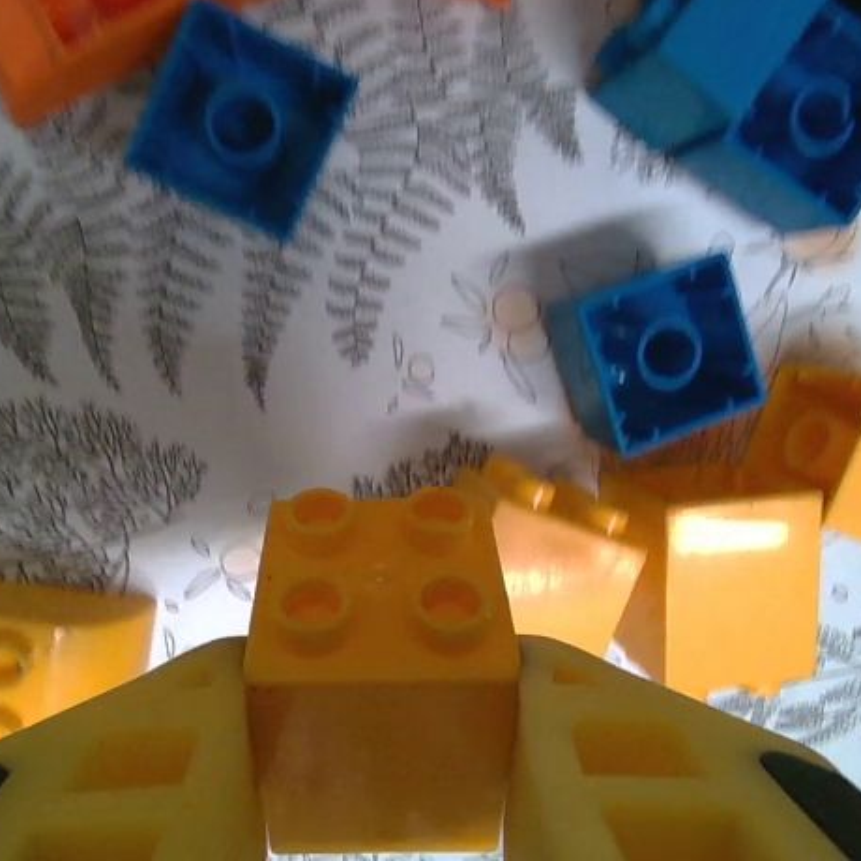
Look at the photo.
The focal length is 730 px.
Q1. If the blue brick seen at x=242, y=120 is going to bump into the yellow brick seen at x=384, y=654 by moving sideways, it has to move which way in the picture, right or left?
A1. Right

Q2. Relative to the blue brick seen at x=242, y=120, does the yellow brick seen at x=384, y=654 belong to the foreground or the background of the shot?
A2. The foreground

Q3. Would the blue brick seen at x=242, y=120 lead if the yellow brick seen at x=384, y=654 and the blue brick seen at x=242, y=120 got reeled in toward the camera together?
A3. No

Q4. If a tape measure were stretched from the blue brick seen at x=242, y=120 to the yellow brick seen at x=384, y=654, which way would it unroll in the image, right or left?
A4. Right

